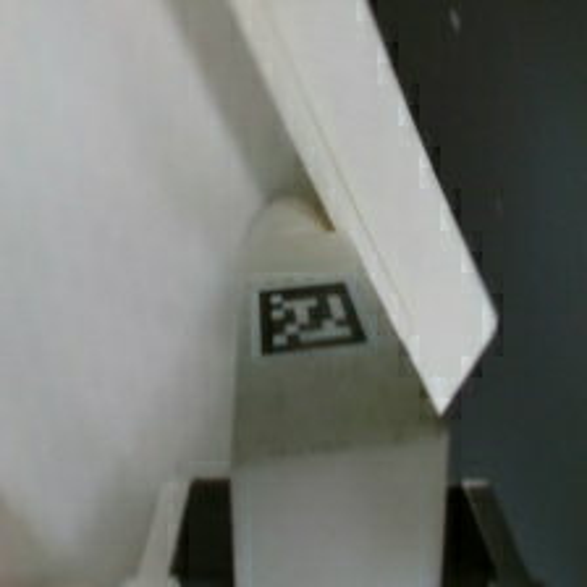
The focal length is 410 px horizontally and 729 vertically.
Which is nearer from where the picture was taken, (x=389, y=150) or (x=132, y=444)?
(x=389, y=150)

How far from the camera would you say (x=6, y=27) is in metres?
0.12

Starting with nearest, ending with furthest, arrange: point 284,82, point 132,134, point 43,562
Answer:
point 284,82, point 132,134, point 43,562

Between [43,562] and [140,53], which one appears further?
[43,562]

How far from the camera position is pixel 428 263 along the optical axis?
122 millimetres

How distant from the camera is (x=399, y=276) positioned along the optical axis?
12.2cm

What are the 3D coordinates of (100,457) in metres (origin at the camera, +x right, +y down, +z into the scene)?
(-0.069, 0.033, 0.147)

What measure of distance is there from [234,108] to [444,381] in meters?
0.08

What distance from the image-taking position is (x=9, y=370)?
0.14 metres

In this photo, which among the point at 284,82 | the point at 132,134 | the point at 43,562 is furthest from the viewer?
the point at 43,562

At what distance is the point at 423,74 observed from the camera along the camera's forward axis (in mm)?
141

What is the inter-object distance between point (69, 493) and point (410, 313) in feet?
0.40

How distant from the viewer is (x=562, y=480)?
0.18 metres

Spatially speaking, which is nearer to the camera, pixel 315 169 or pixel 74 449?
pixel 315 169

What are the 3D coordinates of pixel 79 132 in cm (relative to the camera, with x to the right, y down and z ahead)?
(-6.7, -2.7, 12.8)

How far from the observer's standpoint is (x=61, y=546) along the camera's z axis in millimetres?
151

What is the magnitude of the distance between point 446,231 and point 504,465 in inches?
3.35

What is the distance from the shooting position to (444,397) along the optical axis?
0.13 meters

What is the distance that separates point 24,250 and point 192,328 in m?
0.05

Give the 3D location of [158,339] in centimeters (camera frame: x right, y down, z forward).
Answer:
(-4.8, 1.0, 14.2)

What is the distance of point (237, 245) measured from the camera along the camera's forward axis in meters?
0.14

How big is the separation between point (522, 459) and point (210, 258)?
0.14 metres

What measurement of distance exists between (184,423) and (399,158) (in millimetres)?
90
